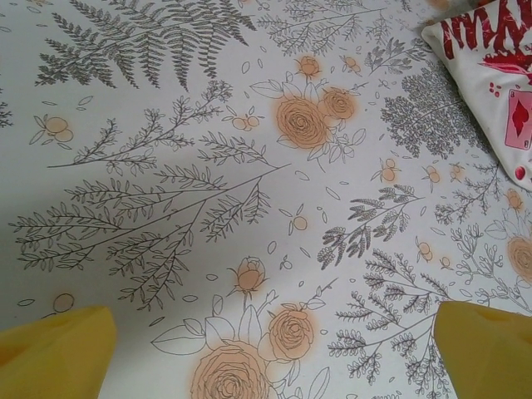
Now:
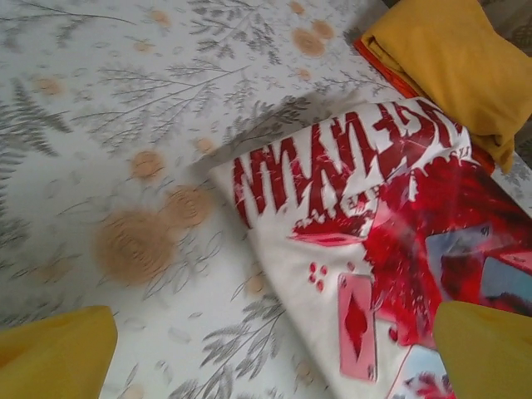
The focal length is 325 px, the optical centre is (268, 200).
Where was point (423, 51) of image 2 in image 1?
out of view
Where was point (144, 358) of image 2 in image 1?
[308, 200]
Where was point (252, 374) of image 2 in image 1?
[385, 238]
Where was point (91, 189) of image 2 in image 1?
[271, 73]
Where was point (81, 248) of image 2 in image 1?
[266, 112]
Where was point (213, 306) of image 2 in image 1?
[357, 180]
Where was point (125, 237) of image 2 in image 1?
[295, 113]
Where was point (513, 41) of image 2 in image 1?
out of view
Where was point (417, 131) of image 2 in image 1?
out of view
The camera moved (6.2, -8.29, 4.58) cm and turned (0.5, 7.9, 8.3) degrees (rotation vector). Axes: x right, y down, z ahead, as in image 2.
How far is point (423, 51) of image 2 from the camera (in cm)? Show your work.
Same point in image 1: out of view, so can't triangulate
Depth ≈ 35.6 cm
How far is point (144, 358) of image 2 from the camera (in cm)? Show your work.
Same point in image 1: (308, 200)
Lens distortion: small
Without the rotation = (308, 200) rotated by (-0.5, -7.9, -8.3) degrees = (263, 200)
Parallax in y = 200 - 358 = -158 px
Pixels from centre = 200 - 200 = 0 px
Depth = (focal length * move down - pixels from centre * move ahead) / parallax = (325 * (-8.29) - 0 * 4.58) / (-158) = (-2694.25 - 0) / (-158) = -2694.25 / (-158) = 17.1 cm
